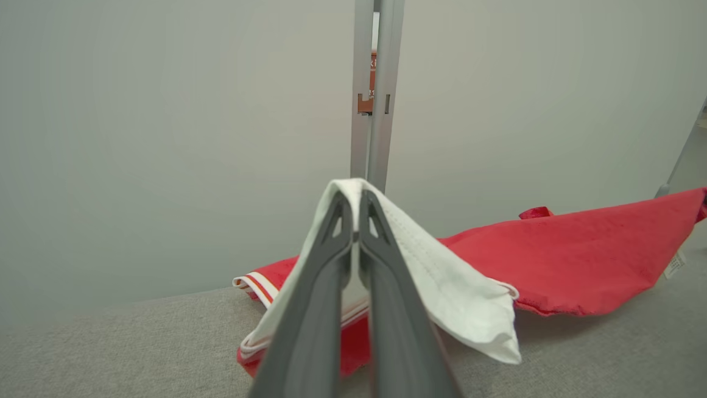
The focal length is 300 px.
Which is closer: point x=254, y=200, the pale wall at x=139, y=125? Of the two, point x=254, y=200 and the pale wall at x=139, y=125, the one nearest the camera is the pale wall at x=139, y=125.
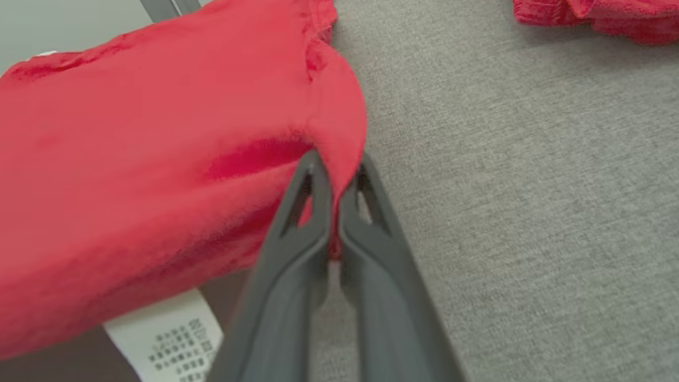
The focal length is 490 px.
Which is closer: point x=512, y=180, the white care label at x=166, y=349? Of the two, point x=512, y=180 and the white care label at x=166, y=349, the one nearest the camera is the white care label at x=166, y=349.
